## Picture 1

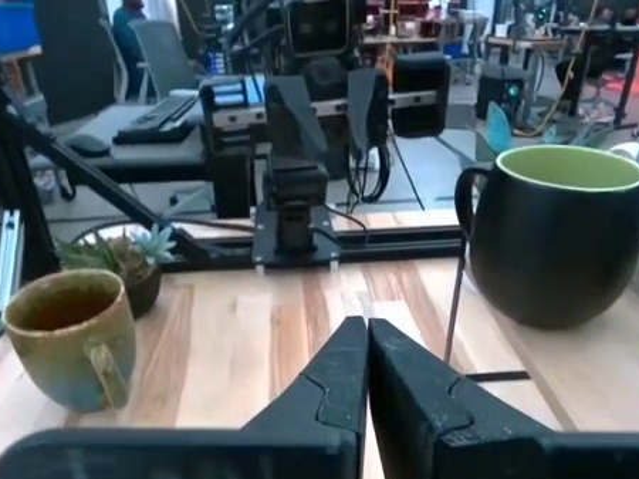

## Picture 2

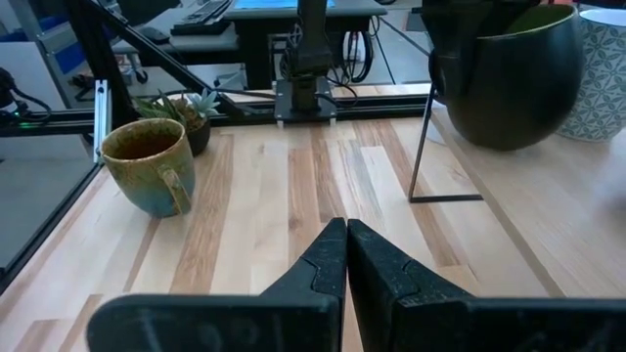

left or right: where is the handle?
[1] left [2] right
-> 1
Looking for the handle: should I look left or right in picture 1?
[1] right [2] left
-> 2
